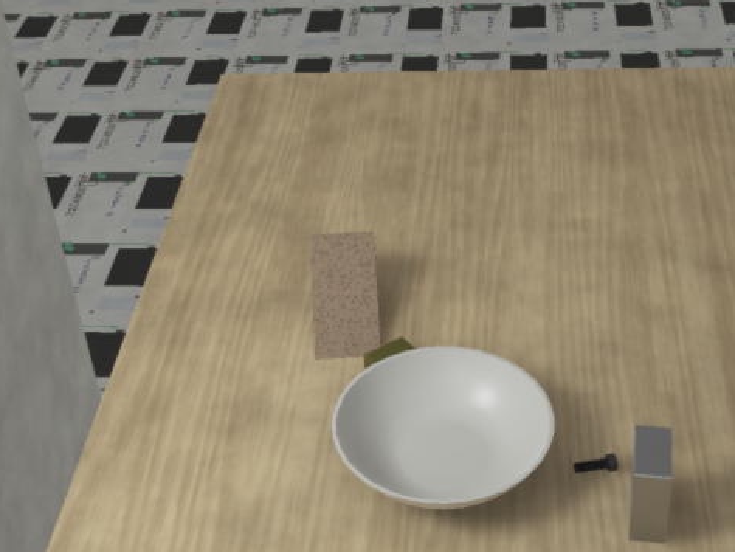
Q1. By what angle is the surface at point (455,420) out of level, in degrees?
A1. 4°

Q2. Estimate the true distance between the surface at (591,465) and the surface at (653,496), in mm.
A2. 80 millimetres

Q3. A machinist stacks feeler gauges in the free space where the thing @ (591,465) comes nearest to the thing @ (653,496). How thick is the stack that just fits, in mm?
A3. 16 millimetres

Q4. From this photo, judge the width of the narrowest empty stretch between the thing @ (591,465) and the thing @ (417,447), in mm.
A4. 28 millimetres

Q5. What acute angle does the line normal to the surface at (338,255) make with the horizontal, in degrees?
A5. 62°

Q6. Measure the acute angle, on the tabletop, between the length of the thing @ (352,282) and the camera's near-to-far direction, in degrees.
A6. 2°

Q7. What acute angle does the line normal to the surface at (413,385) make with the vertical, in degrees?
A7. 47°

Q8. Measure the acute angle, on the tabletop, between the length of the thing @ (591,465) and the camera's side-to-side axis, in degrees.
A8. 9°

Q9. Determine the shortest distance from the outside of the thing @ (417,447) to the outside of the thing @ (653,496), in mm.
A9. 55 millimetres

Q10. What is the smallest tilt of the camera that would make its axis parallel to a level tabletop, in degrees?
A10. 38°

